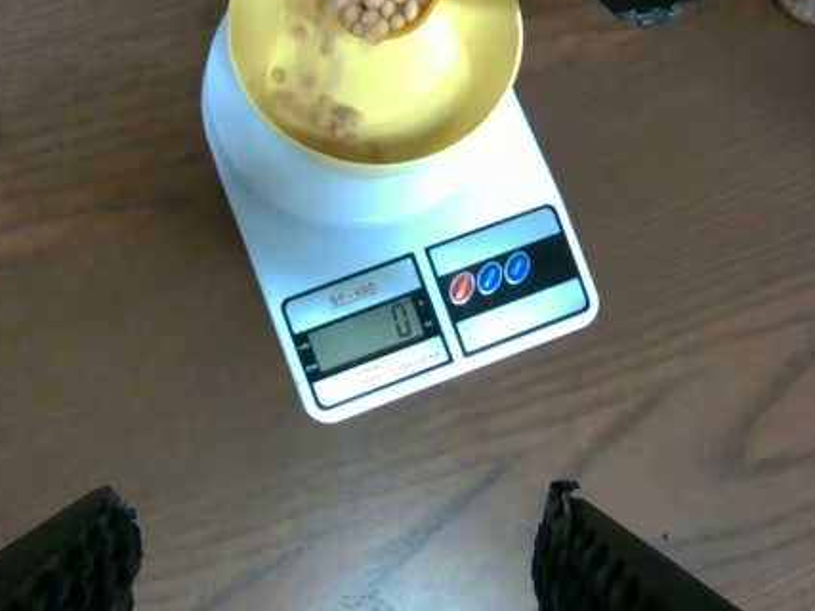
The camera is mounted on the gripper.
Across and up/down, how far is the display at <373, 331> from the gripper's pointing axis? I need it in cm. right by 1.5 and down by 6.4
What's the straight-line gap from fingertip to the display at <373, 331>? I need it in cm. 20.0
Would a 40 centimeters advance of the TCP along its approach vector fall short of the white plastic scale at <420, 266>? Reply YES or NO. NO
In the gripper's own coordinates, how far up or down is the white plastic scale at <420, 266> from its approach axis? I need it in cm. down by 3.8
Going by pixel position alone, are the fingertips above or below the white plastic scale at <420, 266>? below
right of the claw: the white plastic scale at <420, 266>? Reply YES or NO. YES
